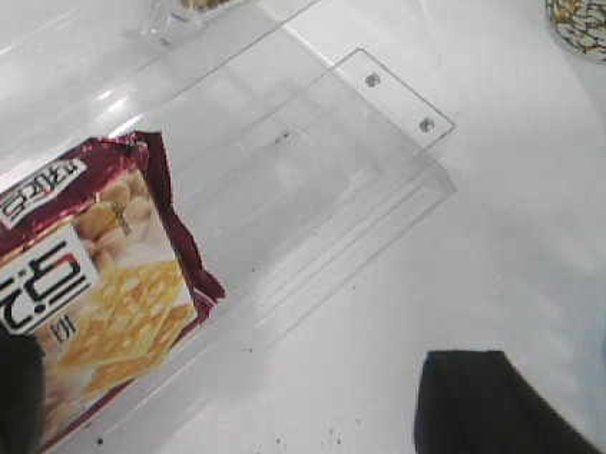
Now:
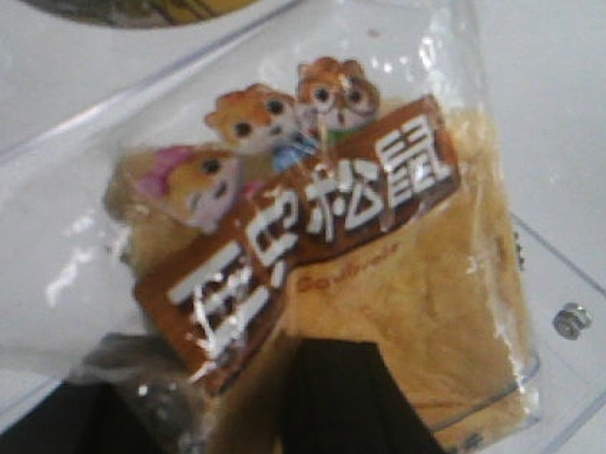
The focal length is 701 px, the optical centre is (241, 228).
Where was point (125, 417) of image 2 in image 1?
on the gripper
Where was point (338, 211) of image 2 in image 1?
out of view
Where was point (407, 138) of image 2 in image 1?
out of view
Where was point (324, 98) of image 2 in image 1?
out of view
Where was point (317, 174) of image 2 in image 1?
out of view
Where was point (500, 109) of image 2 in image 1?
out of view
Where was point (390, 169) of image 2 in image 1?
out of view
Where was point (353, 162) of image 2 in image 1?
out of view
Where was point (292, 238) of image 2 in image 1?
out of view
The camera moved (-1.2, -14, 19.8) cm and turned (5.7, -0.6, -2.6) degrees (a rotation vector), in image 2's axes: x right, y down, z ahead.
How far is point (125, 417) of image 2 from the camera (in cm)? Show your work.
In image 1: it moves with the camera, so can't triangulate
Depth by eye ≈ 9.9 cm
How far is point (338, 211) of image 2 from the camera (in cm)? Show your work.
In image 1: out of view, so can't triangulate
Depth by eye ≈ 11.3 cm
